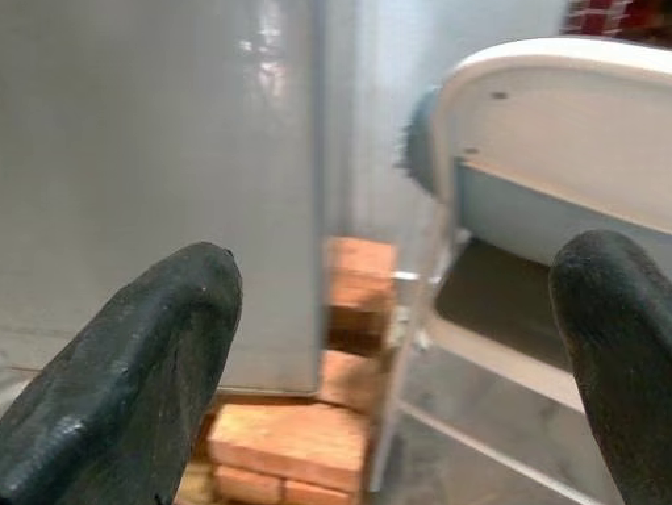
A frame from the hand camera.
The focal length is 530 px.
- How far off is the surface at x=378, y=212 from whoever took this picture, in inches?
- 42.2 in
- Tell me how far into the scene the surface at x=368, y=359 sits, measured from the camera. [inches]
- 34.6 in
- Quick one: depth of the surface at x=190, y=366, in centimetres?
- 7.9 cm
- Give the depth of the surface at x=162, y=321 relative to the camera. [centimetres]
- 7.2 cm
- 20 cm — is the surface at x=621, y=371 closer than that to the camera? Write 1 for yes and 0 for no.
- 1
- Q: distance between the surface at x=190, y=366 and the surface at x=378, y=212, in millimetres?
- 1004 mm
